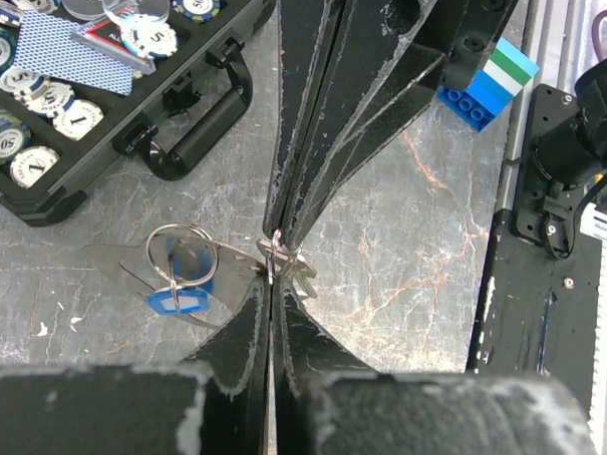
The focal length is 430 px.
1. For this image, determine the depth of point (583, 123). In cm, please. Roughly is fine.
41
2. Looking at this photo, what's the depth of point (365, 239) in cm? Roughly is fine.
42
3. Which is nearest the camera out of point (299, 160) and point (460, 250)?
point (299, 160)
4. how far away is point (327, 61) from the camera in this shot
In cm, please. Roughly is fine.
11
5. At what distance from the camera does point (592, 120) appear in cm? Roughly is fine.
39
6. Work out how far point (583, 123) is from point (358, 197). In cm, please. Roughly is fine.
21
